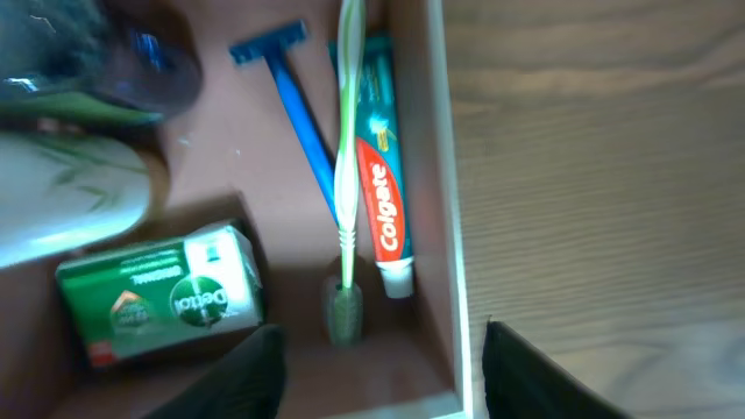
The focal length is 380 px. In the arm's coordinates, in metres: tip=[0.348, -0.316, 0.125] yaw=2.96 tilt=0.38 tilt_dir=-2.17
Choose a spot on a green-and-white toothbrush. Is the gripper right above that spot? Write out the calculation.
Green-and-white toothbrush: pixel (345, 298)
Where the gripper would land: (340, 249)
Offset right in the image ~ 0.002 m
Offset up in the image ~ -0.028 m
Image right, in the arm's axes = (cos(yaw), sin(yaw)) = (cos(2.96), sin(2.96)) = (-0.984, 0.181)
Image up, in the arm's axes = (-sin(yaw), cos(yaw)) = (-0.181, -0.984)
Move = offset right * image right + offset up * image up = 0.002 * (-0.984, 0.181) + (-0.028) * (-0.181, -0.984) = (0.003, 0.028) m
Target = tip + move = (0.348, -0.316) + (0.003, 0.028) = (0.351, -0.288) m
Distance to move = sqrt(0.003**2 + 0.028**2) = 0.028 m
Lined up (within 0.02 m)? 0.028 >= 0.02, so no
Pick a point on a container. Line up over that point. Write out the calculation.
Container: pixel (397, 377)
Where the gripper would land: (340, 249)
Offset right in the image ~ 0.024 m
Offset up in the image ~ -0.053 m
Image right, in the arm's axes = (cos(yaw), sin(yaw)) = (cos(2.96), sin(2.96)) = (-0.984, 0.181)
Image up, in the arm's axes = (-sin(yaw), cos(yaw)) = (-0.181, -0.984)
Move = offset right * image right + offset up * image up = 0.024 * (-0.984, 0.181) + (-0.053) * (-0.181, -0.984) = (-0.014, 0.056) m
Target = tip + move = (0.348, -0.316) + (-0.014, 0.056) = (0.334, -0.260) m
Distance to move = sqrt((-0.014)**2 + 0.056**2) = 0.058 m
Already lined up (within 0.02 m)? 0.058 >= 0.02, so no
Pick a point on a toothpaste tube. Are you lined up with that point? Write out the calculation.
Toothpaste tube: pixel (376, 129)
Where the gripper would land: (340, 249)
Offset right in the image ~ 0.019 m
Offset up in the image ~ 0.064 m
Image right, in the arm's axes = (cos(yaw), sin(yaw)) = (cos(2.96), sin(2.96)) = (-0.984, 0.181)
Image up, in the arm's axes = (-sin(yaw), cos(yaw)) = (-0.181, -0.984)
Move = offset right * image right + offset up * image up = 0.019 * (-0.984, 0.181) + 0.064 * (-0.181, -0.984) = (-0.030, -0.060) m
Target = tip + move = (0.348, -0.316) + (-0.030, -0.060) = (0.318, -0.376) m
Distance to move = sqrt((-0.030)**2 + (-0.060)**2) = 0.067 m
Lined up (within 0.02 m)? 0.067 >= 0.02, so no
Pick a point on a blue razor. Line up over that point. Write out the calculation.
Blue razor: pixel (268, 47)
Where the gripper would land: (340, 249)
Offset right in the image ~ -0.038 m
Offset up in the image ~ 0.107 m
Image right, in the arm's axes = (cos(yaw), sin(yaw)) = (cos(2.96), sin(2.96)) = (-0.984, 0.181)
Image up, in the arm's axes = (-sin(yaw), cos(yaw)) = (-0.181, -0.984)
Move = offset right * image right + offset up * image up = -0.038 * (-0.984, 0.181) + 0.107 * (-0.181, -0.984) = (0.018, -0.112) m
Target = tip + move = (0.348, -0.316) + (0.018, -0.112) = (0.366, -0.428) m
Distance to move = sqrt(0.018**2 + (-0.112)**2) = 0.113 m
Already lined up (within 0.02 m)? 0.113 >= 0.02, so no
